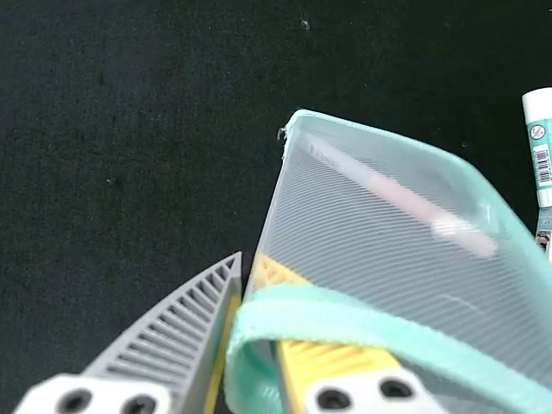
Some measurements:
From where this photo was taken, how far away is the surface at [512, 128]?

0.273 meters.

Could you tell me how far apart the surface at [245, 116] and the surface at [355, 161] really are?

0.082 meters.

How far from the camera would you say the surface at [245, 116] is?

0.266 meters.

Find the distance between the surface at [343, 161] and the camera.

0.234 meters.

Report the depth value at the surface at [157, 295].

0.263 meters.

I need the actual distance from the surface at [75, 120] to the surface at [343, 161], not the on-screen one.

0.178 meters.

Distance between the surface at [157, 295] and the surface at [512, 128] please

0.269 meters.

